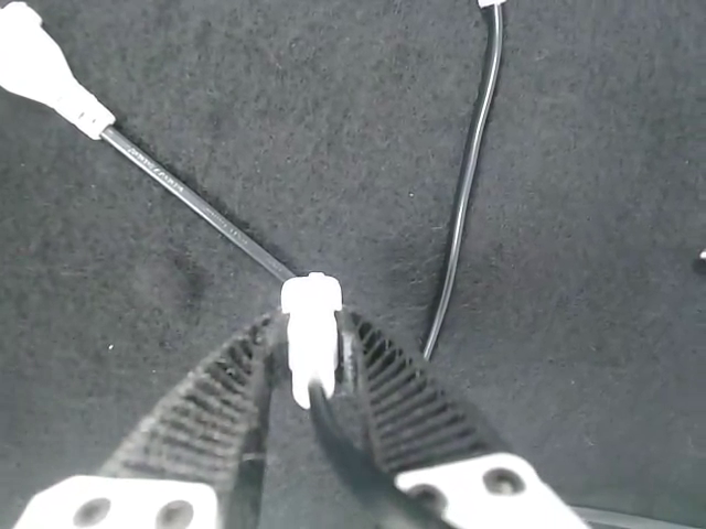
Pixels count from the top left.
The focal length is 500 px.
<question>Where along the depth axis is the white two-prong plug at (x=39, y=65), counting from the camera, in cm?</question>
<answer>14.9 centimeters</answer>
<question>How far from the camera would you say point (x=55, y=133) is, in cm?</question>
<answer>15.7 centimeters</answer>
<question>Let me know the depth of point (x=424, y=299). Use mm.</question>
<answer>170 millimeters</answer>
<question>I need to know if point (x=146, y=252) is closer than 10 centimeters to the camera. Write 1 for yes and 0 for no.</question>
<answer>0</answer>
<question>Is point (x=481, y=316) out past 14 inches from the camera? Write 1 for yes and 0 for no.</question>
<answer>0</answer>
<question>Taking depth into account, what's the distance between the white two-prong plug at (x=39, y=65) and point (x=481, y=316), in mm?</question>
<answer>160 millimeters</answer>
